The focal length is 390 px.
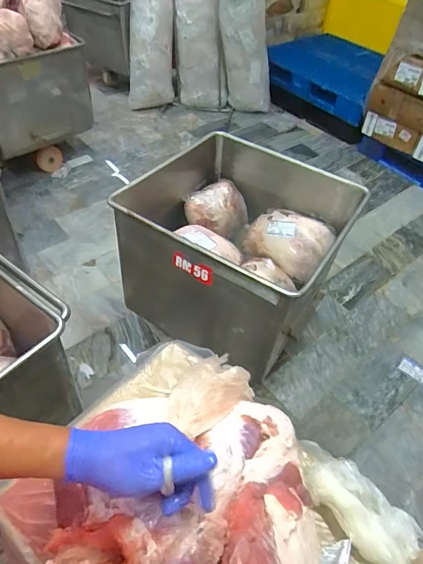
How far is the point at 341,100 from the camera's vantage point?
231.8 centimetres

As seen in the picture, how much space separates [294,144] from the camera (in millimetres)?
2584

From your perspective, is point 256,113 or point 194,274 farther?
point 256,113

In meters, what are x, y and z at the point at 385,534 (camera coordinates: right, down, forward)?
(0.237, 0.346, 0.531)

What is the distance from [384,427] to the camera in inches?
54.68

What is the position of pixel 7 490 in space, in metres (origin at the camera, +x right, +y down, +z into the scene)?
(-0.300, 0.307, 0.571)

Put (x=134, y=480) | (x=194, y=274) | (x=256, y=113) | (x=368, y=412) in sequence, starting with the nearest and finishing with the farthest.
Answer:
1. (x=134, y=480)
2. (x=194, y=274)
3. (x=368, y=412)
4. (x=256, y=113)

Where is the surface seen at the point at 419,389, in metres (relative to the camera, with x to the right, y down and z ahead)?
(0.801, 0.413, 1.496)

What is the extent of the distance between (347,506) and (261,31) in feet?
7.93

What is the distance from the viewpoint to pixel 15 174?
7.190 feet

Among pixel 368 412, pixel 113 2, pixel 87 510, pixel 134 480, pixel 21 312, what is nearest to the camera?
pixel 134 480

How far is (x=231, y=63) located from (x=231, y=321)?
1762 millimetres

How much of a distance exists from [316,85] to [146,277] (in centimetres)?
175.9

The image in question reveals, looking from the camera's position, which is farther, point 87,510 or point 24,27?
point 24,27

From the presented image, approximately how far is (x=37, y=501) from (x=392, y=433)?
3.991 ft

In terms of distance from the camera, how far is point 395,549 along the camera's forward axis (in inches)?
20.31

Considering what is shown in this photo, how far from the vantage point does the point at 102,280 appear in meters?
1.84

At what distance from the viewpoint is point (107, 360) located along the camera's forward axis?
1579 millimetres

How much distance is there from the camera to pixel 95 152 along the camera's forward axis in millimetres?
2517

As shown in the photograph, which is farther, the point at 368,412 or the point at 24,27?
the point at 24,27

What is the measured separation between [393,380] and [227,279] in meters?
0.91

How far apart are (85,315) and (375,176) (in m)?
1.82

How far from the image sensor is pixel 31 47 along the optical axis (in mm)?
1771
